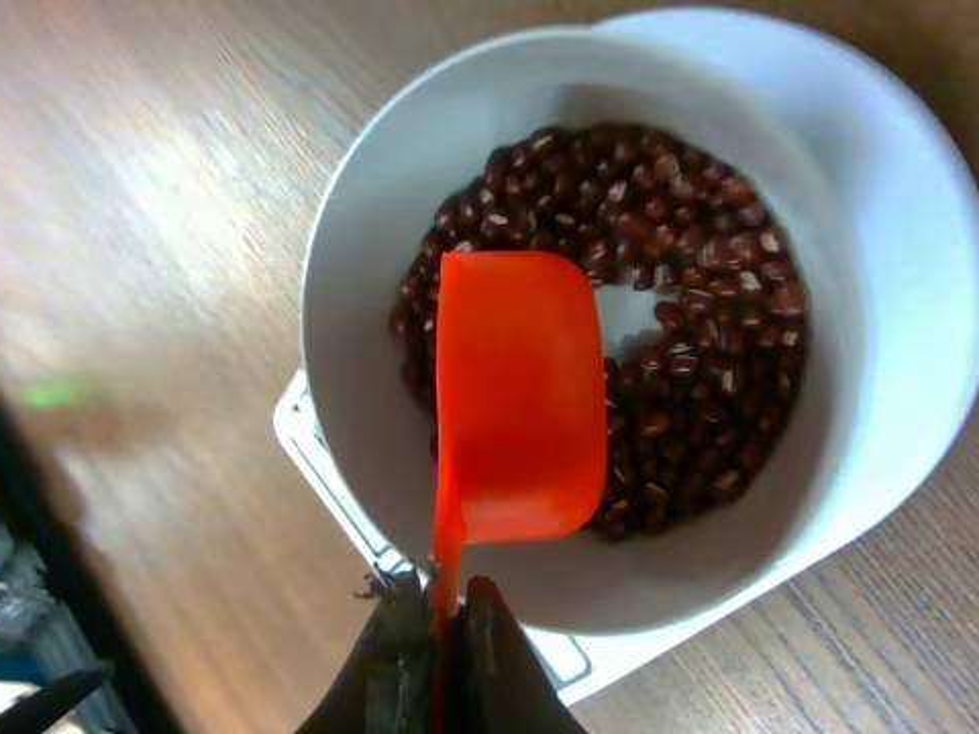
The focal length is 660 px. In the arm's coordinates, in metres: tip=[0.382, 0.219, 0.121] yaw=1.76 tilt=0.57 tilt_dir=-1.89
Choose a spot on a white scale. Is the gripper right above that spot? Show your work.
White scale: pixel (802, 70)
Spot straight below the gripper: (611, 466)
Offset right in the picture ~ 0.035 m
Offset up in the picture ~ 0.090 m
Picture right, in the arm's axes = (cos(yaw), sin(yaw)) = (cos(1.76), sin(1.76)) = (-0.188, 0.982)
Picture up, in the arm's axes = (-sin(yaw), cos(yaw)) = (-0.982, -0.188)
Move = offset right * picture right + offset up * picture up = 0.035 * (-0.188, 0.982) + 0.090 * (-0.982, -0.188) = (-0.095, 0.017) m
Target = tip + move = (0.382, 0.219) + (-0.095, 0.017) = (0.287, 0.236) m
Length of the move = sqrt((-0.095)**2 + 0.017**2) = 0.097 m
Lined up (within 0.02 m)? 0.097 >= 0.02, so no
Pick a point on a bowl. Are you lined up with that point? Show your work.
Bowl: pixel (572, 78)
Spot straight below the gripper: (611, 466)
Offset right in the picture ~ -0.007 m
Offset up in the picture ~ 0.087 m
Picture right, in the arm's axes = (cos(yaw), sin(yaw)) = (cos(1.76), sin(1.76)) = (-0.188, 0.982)
Picture up, in the arm's axes = (-sin(yaw), cos(yaw)) = (-0.982, -0.188)
Move = offset right * picture right + offset up * picture up = -0.007 * (-0.188, 0.982) + 0.087 * (-0.982, -0.188) = (-0.084, -0.023) m
Target = tip + move = (0.382, 0.219) + (-0.084, -0.023) = (0.298, 0.196) m
Length of the move = sqrt((-0.084)**2 + (-0.023)**2) = 0.087 m
Lined up (within 0.02 m)? 0.087 >= 0.02, so no
